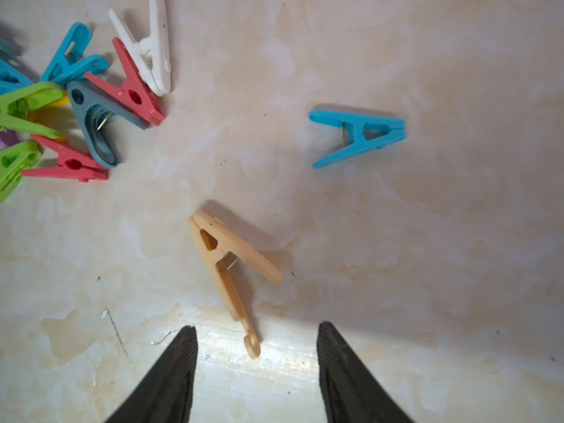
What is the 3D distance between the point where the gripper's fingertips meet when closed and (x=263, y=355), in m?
0.052

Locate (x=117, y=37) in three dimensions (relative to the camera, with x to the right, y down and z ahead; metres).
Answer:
(-0.114, -0.113, 0.151)

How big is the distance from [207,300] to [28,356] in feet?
0.439

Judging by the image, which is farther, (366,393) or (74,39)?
(74,39)

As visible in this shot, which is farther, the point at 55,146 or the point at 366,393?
the point at 55,146

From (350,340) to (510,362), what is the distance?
78 millimetres

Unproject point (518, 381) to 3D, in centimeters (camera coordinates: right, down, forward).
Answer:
(11.8, 8.0, 13.3)

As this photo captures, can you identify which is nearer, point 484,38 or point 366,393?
point 366,393

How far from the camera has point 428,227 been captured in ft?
0.451

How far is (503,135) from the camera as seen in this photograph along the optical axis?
0.451 ft

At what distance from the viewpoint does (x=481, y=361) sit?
13.4cm

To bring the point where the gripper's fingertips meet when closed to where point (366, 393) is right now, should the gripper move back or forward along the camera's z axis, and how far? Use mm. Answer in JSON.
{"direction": "back", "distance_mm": 30}

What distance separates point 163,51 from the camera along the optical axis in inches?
5.47

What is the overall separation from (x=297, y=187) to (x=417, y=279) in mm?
80

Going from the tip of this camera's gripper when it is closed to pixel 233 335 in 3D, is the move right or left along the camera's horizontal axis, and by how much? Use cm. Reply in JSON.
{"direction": "left", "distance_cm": 2.1}

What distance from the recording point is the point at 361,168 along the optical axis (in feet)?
0.460

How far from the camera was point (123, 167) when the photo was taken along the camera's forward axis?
147mm

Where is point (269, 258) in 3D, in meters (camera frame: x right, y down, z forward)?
(-0.008, 0.026, 0.140)

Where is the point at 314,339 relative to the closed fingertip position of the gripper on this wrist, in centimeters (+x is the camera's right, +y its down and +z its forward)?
(2.7, 1.9, 4.2)

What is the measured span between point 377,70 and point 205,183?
0.391 feet

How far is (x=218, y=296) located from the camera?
14.1 cm

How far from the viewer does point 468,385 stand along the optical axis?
0.134 metres

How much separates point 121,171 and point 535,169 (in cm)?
23.7

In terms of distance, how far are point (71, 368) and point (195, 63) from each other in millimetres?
204

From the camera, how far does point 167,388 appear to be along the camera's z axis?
66mm
